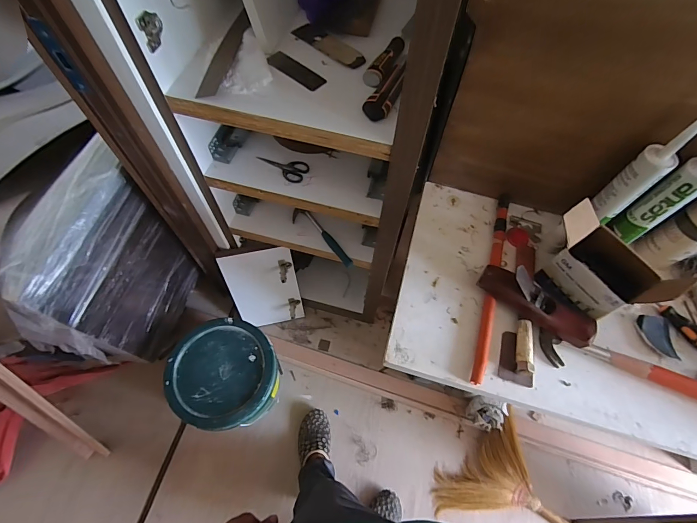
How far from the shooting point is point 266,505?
3.682 ft

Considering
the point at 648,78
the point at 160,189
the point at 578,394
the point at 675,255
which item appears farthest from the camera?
the point at 160,189

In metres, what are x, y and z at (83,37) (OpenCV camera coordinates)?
(-0.407, -0.344, 0.547)

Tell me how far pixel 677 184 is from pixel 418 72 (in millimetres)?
448

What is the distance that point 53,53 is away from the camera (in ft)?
1.86

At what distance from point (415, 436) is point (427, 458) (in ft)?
0.25

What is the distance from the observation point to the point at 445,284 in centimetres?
65.9

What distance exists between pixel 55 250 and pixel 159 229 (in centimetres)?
30.5

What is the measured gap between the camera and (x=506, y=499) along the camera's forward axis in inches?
44.08

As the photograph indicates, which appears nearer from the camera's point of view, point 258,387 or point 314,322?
point 258,387

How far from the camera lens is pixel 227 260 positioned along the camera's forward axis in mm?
1147

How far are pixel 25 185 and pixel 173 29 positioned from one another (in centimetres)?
54.5

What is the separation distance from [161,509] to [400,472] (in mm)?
773

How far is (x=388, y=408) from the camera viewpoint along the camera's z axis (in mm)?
1278

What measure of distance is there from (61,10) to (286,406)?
45.94 inches

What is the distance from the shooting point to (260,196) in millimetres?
844

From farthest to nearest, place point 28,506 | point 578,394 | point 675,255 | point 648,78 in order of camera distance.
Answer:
point 28,506, point 675,255, point 578,394, point 648,78

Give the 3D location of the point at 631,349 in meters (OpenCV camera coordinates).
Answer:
(0.496, 0.154, 0.624)

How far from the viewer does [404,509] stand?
113.7 cm

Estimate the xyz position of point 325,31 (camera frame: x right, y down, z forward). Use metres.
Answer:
(-0.048, -0.485, 0.749)

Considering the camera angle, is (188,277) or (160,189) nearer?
(160,189)

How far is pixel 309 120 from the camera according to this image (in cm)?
65.2
